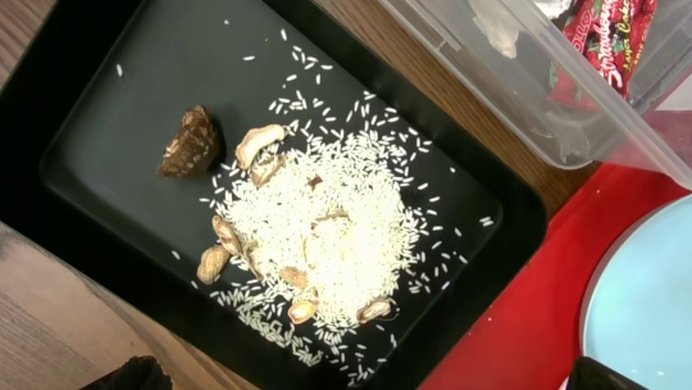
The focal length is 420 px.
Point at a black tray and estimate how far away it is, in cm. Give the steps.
Pixel: (78, 127)
Opposite edges: (38, 35), (477, 317)
Apparent span = √((477 − 38)² + (317 − 35)²) = 522 px
Physical span ≈ 27.3 cm
Depth = focal length × physical span ÷ apparent span = 420 × 27.3 ÷ 522 = 22.0 cm
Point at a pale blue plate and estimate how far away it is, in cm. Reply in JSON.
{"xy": [679, 326], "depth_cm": 29.1}
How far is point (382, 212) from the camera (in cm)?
26.1
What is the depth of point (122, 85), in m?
0.24
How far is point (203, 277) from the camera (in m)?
0.26
